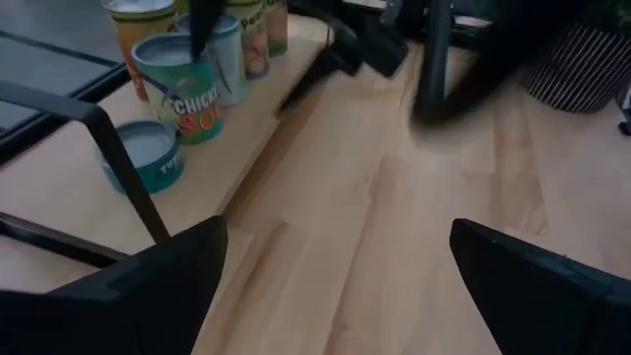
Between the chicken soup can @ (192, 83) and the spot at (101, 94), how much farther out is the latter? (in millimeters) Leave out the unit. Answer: 152
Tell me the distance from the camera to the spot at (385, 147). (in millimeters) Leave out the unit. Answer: 395
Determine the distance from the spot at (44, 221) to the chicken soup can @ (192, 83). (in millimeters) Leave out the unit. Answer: 154
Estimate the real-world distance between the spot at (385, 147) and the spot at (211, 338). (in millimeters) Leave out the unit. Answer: 277
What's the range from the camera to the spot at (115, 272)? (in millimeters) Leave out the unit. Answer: 66
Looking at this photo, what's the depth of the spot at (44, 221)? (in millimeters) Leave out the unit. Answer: 237
